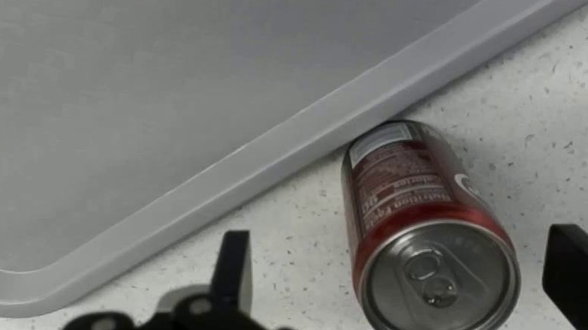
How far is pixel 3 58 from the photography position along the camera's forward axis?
258mm

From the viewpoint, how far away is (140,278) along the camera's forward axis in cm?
30.7

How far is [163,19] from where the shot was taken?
24.9cm

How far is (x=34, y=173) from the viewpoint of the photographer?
0.281 meters

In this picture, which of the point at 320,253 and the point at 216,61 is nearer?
the point at 216,61

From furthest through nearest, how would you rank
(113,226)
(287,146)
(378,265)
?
(113,226), (287,146), (378,265)

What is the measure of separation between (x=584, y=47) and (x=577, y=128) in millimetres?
39

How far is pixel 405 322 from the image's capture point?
0.627 feet

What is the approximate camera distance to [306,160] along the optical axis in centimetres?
25.8

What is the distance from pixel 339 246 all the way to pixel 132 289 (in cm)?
12.1

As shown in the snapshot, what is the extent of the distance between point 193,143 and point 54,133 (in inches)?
2.70

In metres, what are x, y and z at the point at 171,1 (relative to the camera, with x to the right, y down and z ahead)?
(-0.054, -0.073, 0.246)

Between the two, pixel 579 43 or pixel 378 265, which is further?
pixel 579 43

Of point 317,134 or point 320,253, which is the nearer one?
point 317,134

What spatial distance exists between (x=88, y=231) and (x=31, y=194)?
3.4 centimetres

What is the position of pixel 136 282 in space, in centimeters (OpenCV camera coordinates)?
(-8.9, 6.7, 30.8)

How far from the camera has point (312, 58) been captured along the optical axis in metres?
0.254

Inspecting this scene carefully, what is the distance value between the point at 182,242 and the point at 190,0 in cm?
12.7

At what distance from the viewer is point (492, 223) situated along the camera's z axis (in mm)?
178

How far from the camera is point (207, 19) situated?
0.816 feet

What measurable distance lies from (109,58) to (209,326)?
0.609ft

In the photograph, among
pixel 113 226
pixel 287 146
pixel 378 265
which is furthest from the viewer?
pixel 113 226

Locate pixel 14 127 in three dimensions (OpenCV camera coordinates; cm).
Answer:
(-13.7, -1.8, 27.1)
